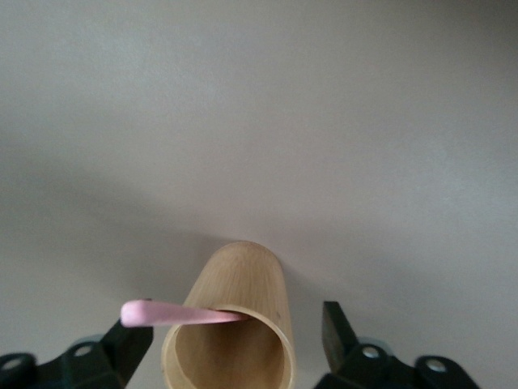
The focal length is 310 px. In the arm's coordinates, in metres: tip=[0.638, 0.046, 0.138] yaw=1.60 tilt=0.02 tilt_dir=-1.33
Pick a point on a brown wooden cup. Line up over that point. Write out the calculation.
Brown wooden cup: pixel (235, 328)
Going straight down, the gripper lands at: (249, 253)
Offset right in the image ≈ -0.015 m
Offset up in the image ≈ -0.075 m
Image right, in the arm's axes = (cos(yaw), sin(yaw)) = (cos(1.60), sin(1.60)) = (-0.029, 1.000)
Image up, in the arm's axes = (-sin(yaw), cos(yaw)) = (-1.000, -0.029)
Move = offset right × image right + offset up × image up = -0.015 × (-0.029, 1.000) + (-0.075) × (-1.000, -0.029) = (0.075, -0.013) m
Goal = tip + move = (0.638, 0.046) + (0.075, -0.013) = (0.713, 0.033) m
Length of the move = √(0.075² + (-0.013)²) = 0.076 m
Lined up to begin with (within 0.02 m)? 0.076 ≥ 0.02, so no
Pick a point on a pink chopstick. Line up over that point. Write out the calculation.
Pink chopstick: pixel (180, 313)
Going straight down, the gripper lands at: (249, 253)
Offset right in the image ≈ -0.021 m
Offset up in the image ≈ 0.018 m (measured parallel to the ground, though from here the point appears below the landing spot)
Image right, in the arm's axes = (cos(yaw), sin(yaw)) = (cos(1.60), sin(1.60)) = (-0.029, 1.000)
Image up, in the arm's axes = (-sin(yaw), cos(yaw)) = (-1.000, -0.029)
Move = offset right × image right + offset up × image up = -0.021 × (-0.029, 1.000) + 0.018 × (-1.000, -0.029) = (-0.017, -0.022) m
Goal = tip + move = (0.638, 0.046) + (-0.017, -0.022) = (0.621, 0.024) m
Length of the move = √((-0.017)² + (-0.022)²) = 0.028 m
Lined up to begin with (within 0.02 m)? 0.028 ≥ 0.02, so no
